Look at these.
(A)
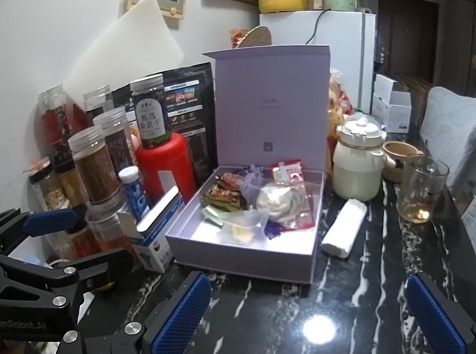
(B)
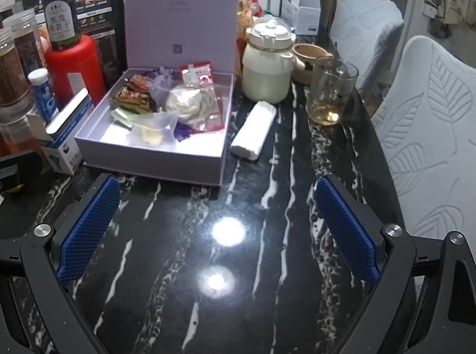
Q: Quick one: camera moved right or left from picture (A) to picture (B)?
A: right
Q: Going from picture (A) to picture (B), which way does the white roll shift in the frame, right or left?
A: left
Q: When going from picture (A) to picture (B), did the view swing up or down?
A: down
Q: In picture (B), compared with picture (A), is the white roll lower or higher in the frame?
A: higher
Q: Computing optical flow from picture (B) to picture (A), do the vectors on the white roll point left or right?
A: right
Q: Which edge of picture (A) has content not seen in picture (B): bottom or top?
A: top
